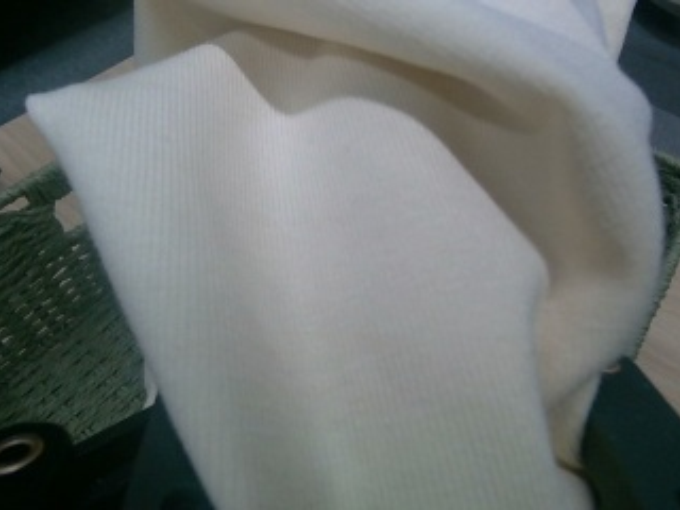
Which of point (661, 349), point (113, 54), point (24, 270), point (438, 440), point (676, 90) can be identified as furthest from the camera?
point (676, 90)

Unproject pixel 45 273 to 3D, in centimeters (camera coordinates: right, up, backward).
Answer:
(-16.2, -1.0, -25.2)

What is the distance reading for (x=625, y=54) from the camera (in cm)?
155.9

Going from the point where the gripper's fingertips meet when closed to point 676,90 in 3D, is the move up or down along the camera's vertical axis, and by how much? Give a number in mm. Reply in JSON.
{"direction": "up", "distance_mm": 529}

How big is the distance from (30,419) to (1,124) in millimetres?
1253

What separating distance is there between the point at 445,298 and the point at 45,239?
0.247 m

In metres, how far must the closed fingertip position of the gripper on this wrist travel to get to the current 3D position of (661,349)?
0.299

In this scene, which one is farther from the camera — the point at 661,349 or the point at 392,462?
the point at 661,349

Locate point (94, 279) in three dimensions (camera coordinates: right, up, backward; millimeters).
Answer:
(-154, -15, -287)

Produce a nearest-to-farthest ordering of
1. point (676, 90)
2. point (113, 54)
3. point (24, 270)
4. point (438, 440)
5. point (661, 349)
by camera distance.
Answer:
1. point (438, 440)
2. point (24, 270)
3. point (661, 349)
4. point (113, 54)
5. point (676, 90)

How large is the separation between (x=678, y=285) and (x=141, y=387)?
1.255ft

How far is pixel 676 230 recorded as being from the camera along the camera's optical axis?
220 millimetres

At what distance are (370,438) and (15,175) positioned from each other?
41.8 cm

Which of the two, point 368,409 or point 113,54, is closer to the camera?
point 368,409

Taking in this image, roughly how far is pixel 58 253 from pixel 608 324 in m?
0.270

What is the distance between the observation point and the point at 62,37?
1401 millimetres

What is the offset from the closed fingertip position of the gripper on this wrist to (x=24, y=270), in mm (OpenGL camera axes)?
(-174, -2, -127)

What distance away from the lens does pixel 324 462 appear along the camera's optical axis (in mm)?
54

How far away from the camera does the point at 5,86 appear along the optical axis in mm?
1266

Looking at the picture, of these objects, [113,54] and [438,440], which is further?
[113,54]

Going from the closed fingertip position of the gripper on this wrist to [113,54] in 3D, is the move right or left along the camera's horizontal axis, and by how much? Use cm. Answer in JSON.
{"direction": "left", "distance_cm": 68.6}

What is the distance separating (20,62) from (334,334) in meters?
1.668

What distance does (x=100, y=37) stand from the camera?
1.414 meters

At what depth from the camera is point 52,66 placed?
4.319 feet

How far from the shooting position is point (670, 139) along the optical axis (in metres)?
1.332

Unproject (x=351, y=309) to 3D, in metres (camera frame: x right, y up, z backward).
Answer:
(0.001, -0.007, -0.057)

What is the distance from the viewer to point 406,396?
54 mm
